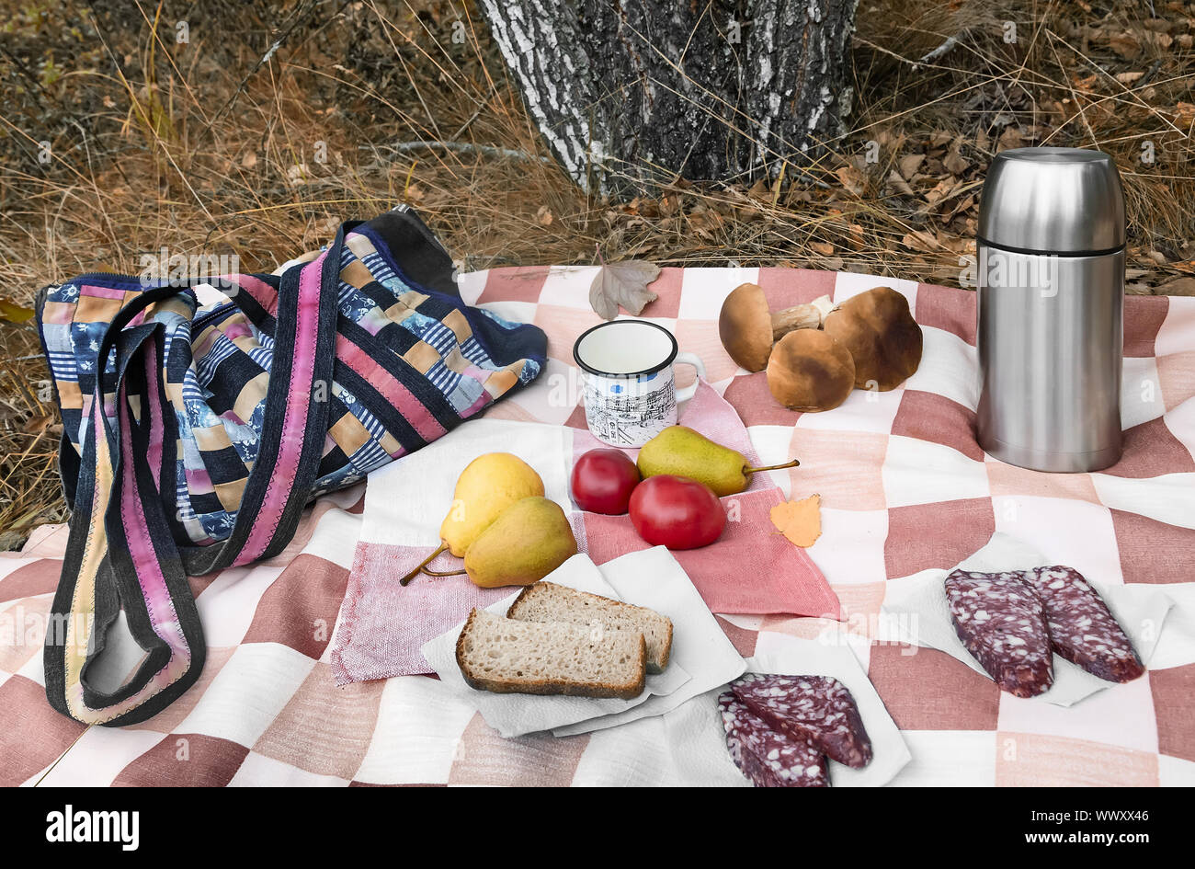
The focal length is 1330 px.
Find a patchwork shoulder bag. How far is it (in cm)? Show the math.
Position in the image: (238, 431)
Edge pixels: (48, 629), (442, 249)
Apparent size = sqrt((442 - 48)**2 + (629 - 249)**2) = 547 px
Physical size ~ 42.9 cm
Distance = focal length * physical size / apparent size = 1330 * 42.9 / 547 = 104.3 cm
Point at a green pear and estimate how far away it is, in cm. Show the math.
Position in the image: (698, 461)
Edge pixels: (640, 450), (795, 466)
Apparent size = sqrt((795 - 640)**2 + (466 - 450)**2) = 156 px
Physical size ~ 11.9 cm
Distance = focal length * physical size / apparent size = 1330 * 11.9 / 156 = 101.5 cm
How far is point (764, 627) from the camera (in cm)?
91.3
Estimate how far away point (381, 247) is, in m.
1.18
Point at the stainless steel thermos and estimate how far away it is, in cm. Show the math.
Position in the image: (1051, 309)
Edge pixels: (1051, 148), (1051, 469)
Apparent size = 469 - 148 = 321 px
Physical size ~ 23.4 cm
Distance = focal length * physical size / apparent size = 1330 * 23.4 / 321 = 97.0 cm
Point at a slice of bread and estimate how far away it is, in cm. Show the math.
Position in the image: (550, 658)
Edge pixels: (457, 649), (645, 668)
Apparent size = sqrt((645 - 457)**2 + (668 - 649)**2) = 189 px
Physical size ~ 12.0 cm
Distance = focal length * physical size / apparent size = 1330 * 12.0 / 189 = 84.4 cm
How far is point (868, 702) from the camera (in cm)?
83.9
